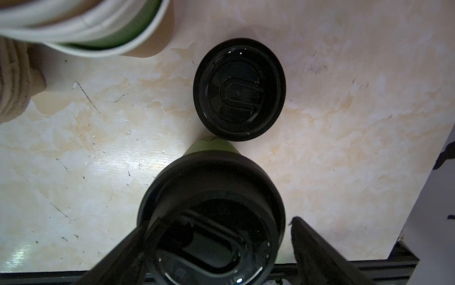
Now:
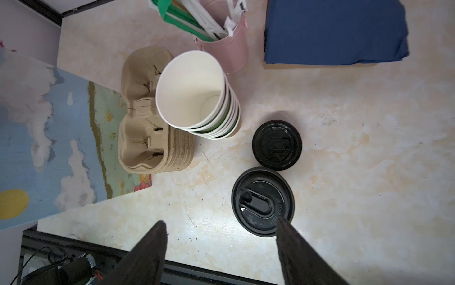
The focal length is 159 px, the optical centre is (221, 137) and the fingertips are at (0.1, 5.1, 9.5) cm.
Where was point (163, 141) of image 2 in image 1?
out of view
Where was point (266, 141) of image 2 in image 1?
[220, 81]
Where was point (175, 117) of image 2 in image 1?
out of view
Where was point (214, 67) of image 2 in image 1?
out of view
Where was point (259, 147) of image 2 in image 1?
[206, 91]
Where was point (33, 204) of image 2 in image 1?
out of view
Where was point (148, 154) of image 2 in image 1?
out of view
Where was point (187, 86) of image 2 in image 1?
out of view
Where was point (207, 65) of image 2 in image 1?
out of view
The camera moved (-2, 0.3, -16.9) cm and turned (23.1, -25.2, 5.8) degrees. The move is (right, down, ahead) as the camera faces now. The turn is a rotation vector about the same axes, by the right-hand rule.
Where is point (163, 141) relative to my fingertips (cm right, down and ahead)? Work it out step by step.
Same point in image 1: out of view, so can't triangulate
Depth by eye ≈ 26.6 cm
Right of the camera = (x - centre x) * depth / focal length = (163 - 221) * 26.6 / 159 = -9.7 cm
Down from the camera = (y - centre y) * depth / focal length = (141 - 137) * 26.6 / 159 = 0.7 cm
From the fingertips = (right, down, depth) - fingertips = (-9.7, 0.7, 26.6) - (0.1, 5.1, 9.5) = (-9.8, -4.4, 17.1) cm
Between the fingers? no
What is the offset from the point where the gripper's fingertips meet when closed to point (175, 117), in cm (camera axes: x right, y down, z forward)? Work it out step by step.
Same point in image 1: out of view, so can't triangulate
Depth by eye ≈ 20.4 cm
Right of the camera ≈ -5.9 cm
Down from the camera ≈ -2.4 cm
From the fingertips = (right, down, depth) - fingertips = (-5.9, -2.4, 20.4) - (0.1, 5.1, 9.5) = (-6.0, -7.5, 10.9) cm
Between the fingers? no
